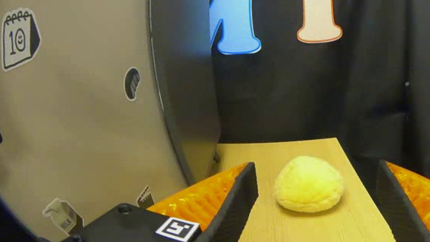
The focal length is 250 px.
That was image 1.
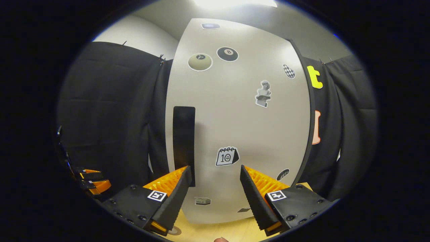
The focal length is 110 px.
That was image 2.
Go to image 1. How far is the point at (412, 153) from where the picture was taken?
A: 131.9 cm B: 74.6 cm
B: 74.6 cm
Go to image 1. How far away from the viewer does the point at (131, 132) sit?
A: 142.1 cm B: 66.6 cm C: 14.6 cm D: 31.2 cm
D: 31.2 cm
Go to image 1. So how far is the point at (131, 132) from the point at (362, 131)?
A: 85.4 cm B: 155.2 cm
A: 85.4 cm
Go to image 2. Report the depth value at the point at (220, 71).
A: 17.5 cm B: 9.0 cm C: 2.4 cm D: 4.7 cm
A: 17.5 cm
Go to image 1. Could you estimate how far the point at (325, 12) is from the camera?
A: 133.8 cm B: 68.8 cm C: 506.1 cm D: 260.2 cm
B: 68.8 cm
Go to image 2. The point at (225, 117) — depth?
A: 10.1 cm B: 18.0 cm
B: 18.0 cm
